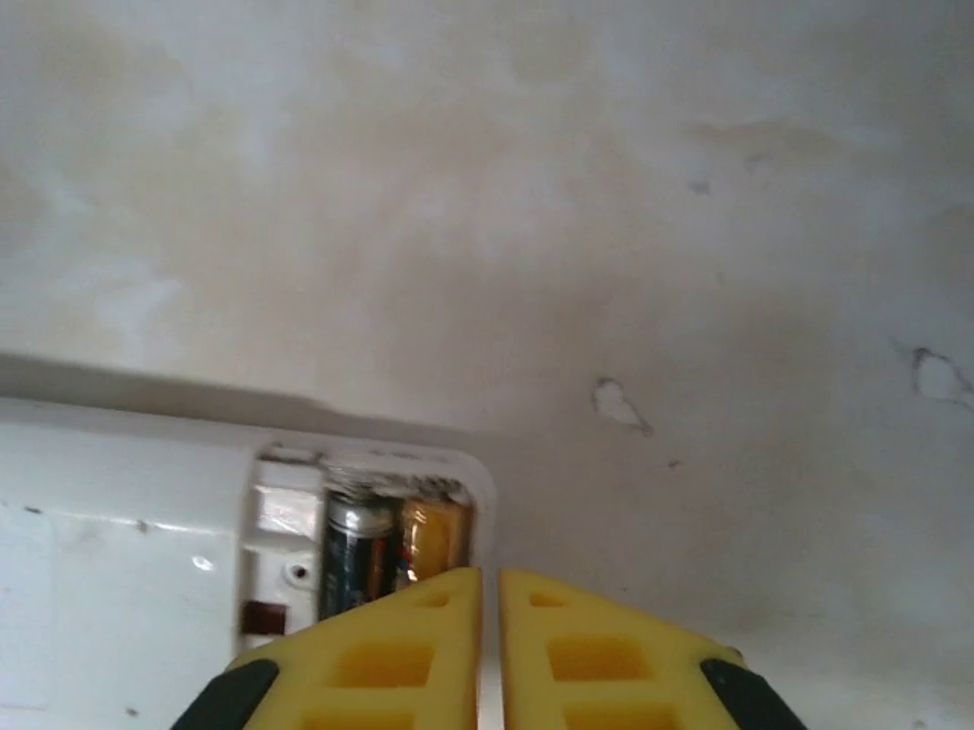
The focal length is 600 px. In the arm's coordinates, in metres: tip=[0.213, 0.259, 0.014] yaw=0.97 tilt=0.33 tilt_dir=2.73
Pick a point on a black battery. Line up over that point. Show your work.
Black battery: at (359, 543)
Going straight down, the gripper lands at: (494, 571)
Gap right in the picture ≈ -0.019 m
Gap up in the picture ≈ 0.011 m
Picture right, in the arm's axes = (cos(yaw), sin(yaw)) = (cos(0.97), sin(0.97)) = (0.565, 0.825)
Picture up, in the arm's axes = (-sin(yaw), cos(yaw)) = (-0.825, 0.565)
Move = gap right × picture right + gap up × picture up = -0.019 × (0.565, 0.825) + 0.011 × (-0.825, 0.565) = (-0.020, -0.009) m
New position = tip + move = (0.213, 0.259) + (-0.020, -0.009) = (0.193, 0.250) m
Distance to move = √((-0.020)² + (-0.009)²) = 0.022 m
Lined up before the move (within 0.02 m)? 0.022 ≥ 0.02, so no
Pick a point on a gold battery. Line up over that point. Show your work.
Gold battery: at (434, 525)
Going straight down, the gripper lands at: (494, 571)
Gap right in the picture ≈ -0.008 m
Gap up in the picture ≈ 0.012 m
Picture right, in the arm's axes = (cos(yaw), sin(yaw)) = (cos(0.97), sin(0.97)) = (0.565, 0.825)
Picture up, in the arm's axes = (-sin(yaw), cos(yaw)) = (-0.825, 0.565)
Move = gap right × picture right + gap up × picture up = -0.008 × (0.565, 0.825) + 0.012 × (-0.825, 0.565) = (-0.014, 0.000) m
New position = tip + move = (0.213, 0.259) + (-0.014, 0.000) = (0.199, 0.259) m
Distance to move = √((-0.014)² + 0.000²) = 0.014 m
Lined up before the move (within 0.02 m)? 0.014 < 0.02, so yes
